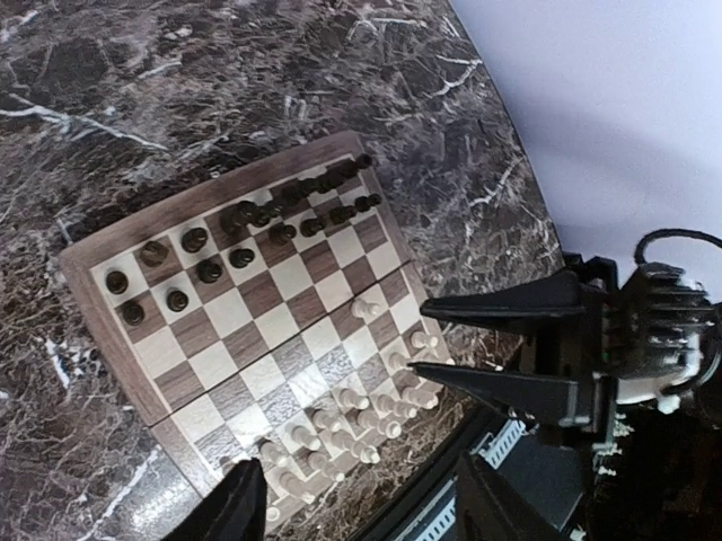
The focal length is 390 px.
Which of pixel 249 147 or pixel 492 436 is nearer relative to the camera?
pixel 249 147

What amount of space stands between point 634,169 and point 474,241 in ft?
1.123

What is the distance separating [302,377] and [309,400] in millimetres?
22

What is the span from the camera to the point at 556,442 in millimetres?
177

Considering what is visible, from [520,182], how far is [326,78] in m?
0.356

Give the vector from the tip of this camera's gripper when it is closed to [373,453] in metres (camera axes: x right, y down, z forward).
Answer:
(0.016, 0.091, 0.194)

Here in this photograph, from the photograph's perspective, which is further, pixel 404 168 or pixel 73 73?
pixel 404 168

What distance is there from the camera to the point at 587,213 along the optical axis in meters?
0.621

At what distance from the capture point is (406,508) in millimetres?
399

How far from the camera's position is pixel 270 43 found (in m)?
0.346

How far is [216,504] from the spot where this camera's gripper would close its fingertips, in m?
0.040

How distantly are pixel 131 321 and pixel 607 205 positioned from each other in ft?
2.368

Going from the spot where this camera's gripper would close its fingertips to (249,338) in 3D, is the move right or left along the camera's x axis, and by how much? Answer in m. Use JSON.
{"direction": "left", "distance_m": 0.082}

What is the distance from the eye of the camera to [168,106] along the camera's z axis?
0.951ft

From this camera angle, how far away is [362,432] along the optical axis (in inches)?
13.63

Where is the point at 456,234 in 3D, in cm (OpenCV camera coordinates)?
(13.1, -4.6, 47.0)

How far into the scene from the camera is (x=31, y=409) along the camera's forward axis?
8.39 inches

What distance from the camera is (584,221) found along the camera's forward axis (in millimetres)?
634

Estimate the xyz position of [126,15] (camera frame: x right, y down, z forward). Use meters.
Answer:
(-0.210, -0.241, 0.264)

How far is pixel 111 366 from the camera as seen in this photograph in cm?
23.5

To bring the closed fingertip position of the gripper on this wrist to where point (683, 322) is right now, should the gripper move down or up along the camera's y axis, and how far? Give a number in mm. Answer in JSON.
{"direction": "up", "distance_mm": 37}

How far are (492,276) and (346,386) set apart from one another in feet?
0.899

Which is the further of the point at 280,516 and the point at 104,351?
the point at 280,516

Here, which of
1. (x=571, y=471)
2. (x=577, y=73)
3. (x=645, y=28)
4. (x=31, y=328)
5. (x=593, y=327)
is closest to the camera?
(x=593, y=327)

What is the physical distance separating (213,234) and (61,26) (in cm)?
25.3

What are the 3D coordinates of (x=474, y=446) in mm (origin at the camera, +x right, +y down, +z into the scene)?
(165, 235, 467)

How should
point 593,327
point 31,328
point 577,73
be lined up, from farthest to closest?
point 577,73
point 31,328
point 593,327
